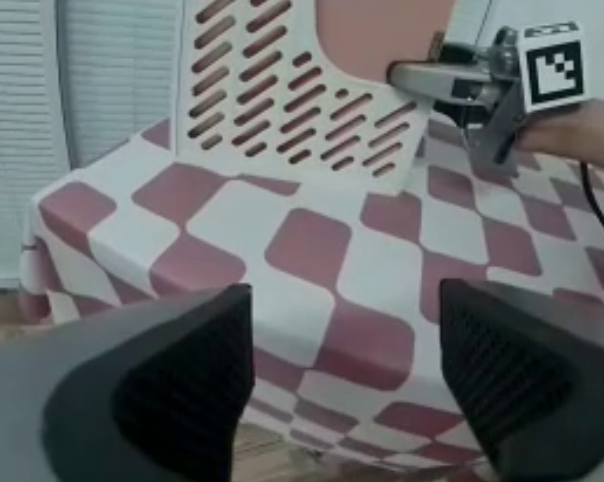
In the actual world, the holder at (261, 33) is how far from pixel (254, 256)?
roughly 18.7 cm

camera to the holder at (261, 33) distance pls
The depth is 26.3 cm.

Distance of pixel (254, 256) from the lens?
I'd estimate 29.8 cm.

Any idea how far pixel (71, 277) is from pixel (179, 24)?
25.3 cm

